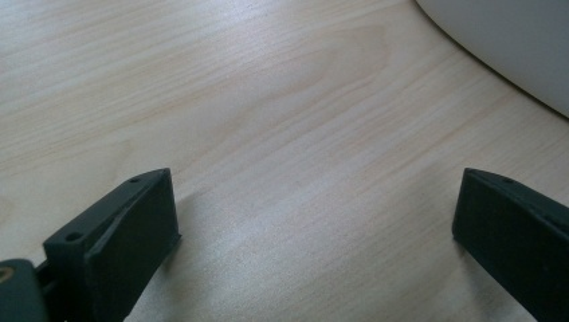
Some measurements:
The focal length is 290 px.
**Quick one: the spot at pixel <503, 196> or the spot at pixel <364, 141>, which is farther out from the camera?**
spot at pixel <364, 141>

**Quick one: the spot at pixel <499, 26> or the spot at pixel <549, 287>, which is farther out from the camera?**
spot at pixel <499, 26>

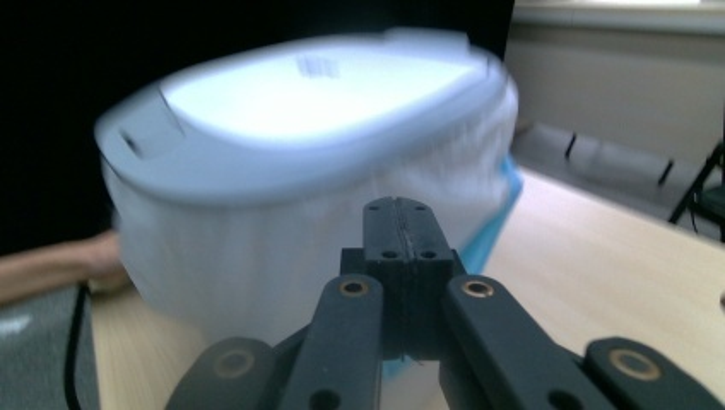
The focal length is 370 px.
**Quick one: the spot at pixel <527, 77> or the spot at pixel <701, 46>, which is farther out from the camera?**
spot at pixel <527, 77>

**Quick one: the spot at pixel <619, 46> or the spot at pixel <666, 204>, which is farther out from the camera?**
spot at pixel <666, 204>

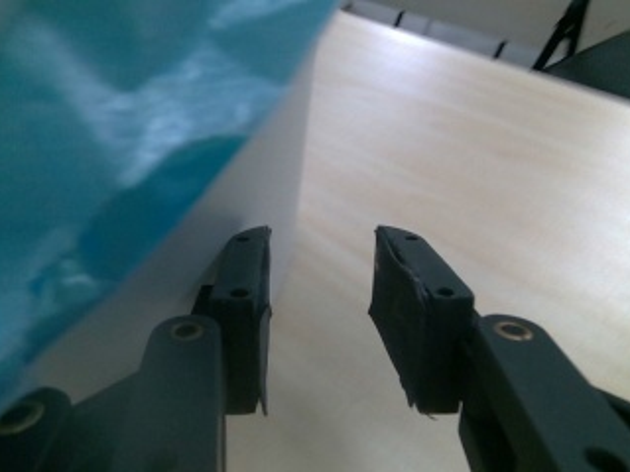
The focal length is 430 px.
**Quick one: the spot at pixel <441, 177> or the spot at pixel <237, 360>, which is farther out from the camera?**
spot at pixel <441, 177>

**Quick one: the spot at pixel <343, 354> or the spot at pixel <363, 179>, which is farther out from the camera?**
spot at pixel <363, 179>

